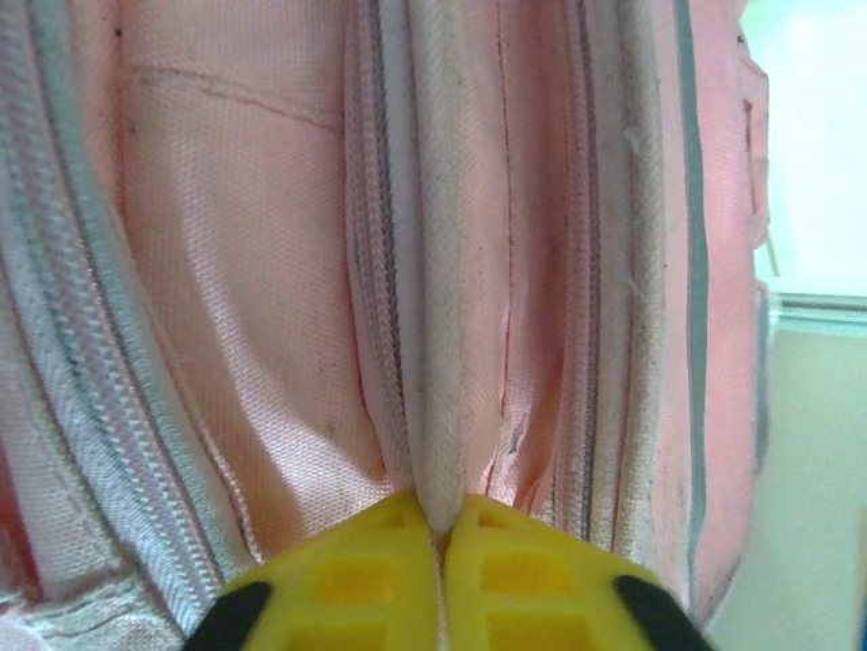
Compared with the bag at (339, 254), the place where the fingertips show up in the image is lower.
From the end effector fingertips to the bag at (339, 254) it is 5.1 cm.
